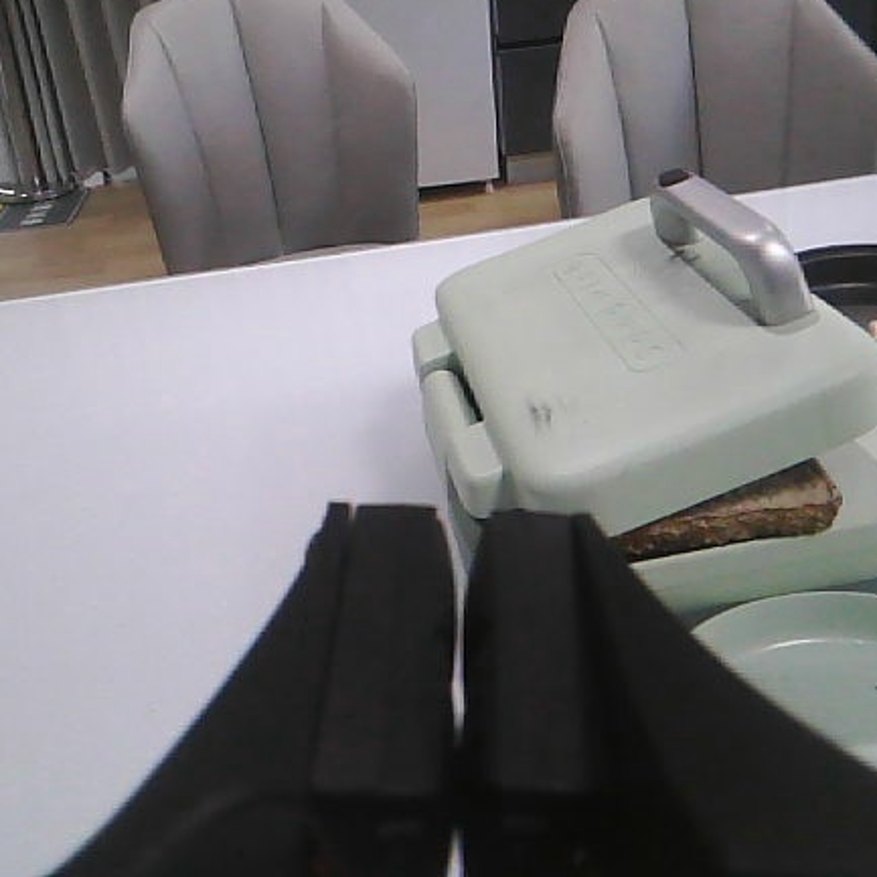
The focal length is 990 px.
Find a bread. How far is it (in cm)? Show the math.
Position in the image: (796, 501)
Edges: (659, 556), (836, 487)
Span in pixels = sqrt((836 - 659)^2 + (556 - 487)^2) = 190 px
Physical span ≈ 8.1 cm
Depth = focal length * physical span / span in pixels = 990 * 8.1 / 190 = 42.2 cm
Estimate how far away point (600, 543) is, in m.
0.107
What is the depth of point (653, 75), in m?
1.430
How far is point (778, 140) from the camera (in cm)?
144.6
